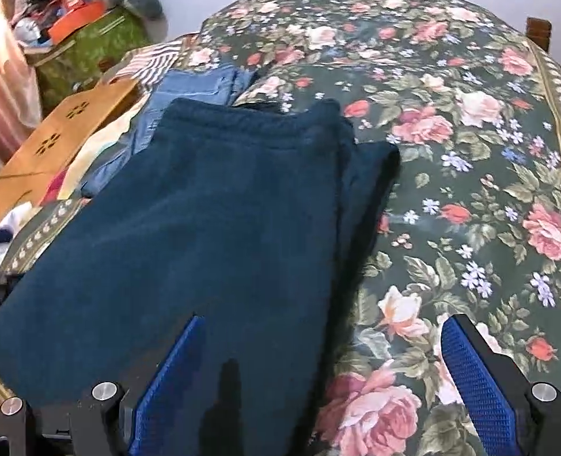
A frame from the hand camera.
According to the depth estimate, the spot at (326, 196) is 9.4 inches from the camera.
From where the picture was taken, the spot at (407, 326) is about 8.1 inches away.
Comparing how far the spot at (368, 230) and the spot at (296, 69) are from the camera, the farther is the spot at (296, 69).
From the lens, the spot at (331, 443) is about 6.3 inches away.
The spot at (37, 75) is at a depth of 53.5 inches.
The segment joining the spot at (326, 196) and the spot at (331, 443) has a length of 6.1 inches.
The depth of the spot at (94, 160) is 20.7 inches.
